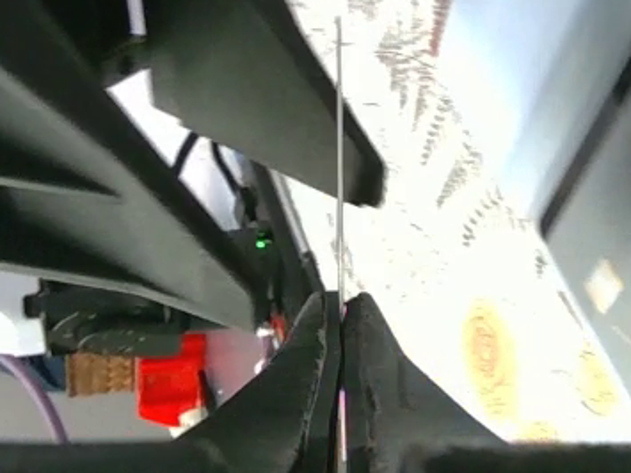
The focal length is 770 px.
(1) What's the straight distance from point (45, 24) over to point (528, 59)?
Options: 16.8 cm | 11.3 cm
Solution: 11.3 cm
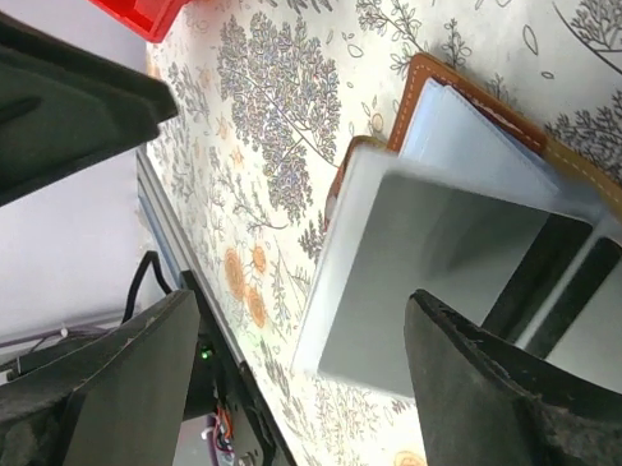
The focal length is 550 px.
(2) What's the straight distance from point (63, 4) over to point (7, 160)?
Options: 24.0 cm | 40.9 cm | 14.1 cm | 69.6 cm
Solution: 40.9 cm
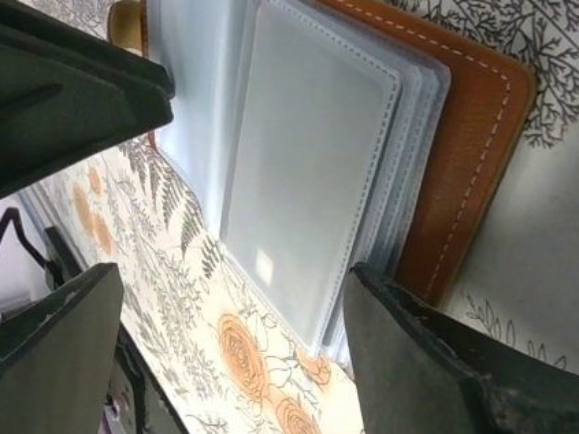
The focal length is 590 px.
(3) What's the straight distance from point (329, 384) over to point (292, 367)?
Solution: 2.1 cm
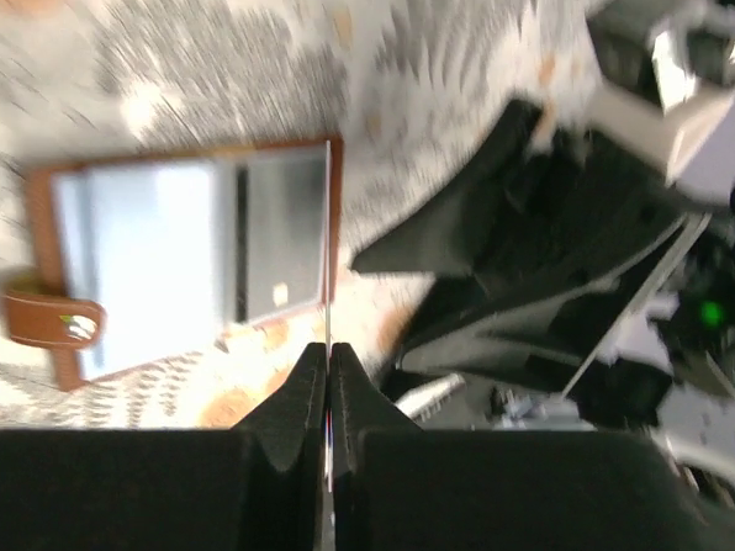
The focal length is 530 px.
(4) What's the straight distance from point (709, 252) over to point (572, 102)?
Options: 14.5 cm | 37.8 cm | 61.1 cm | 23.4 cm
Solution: 23.4 cm
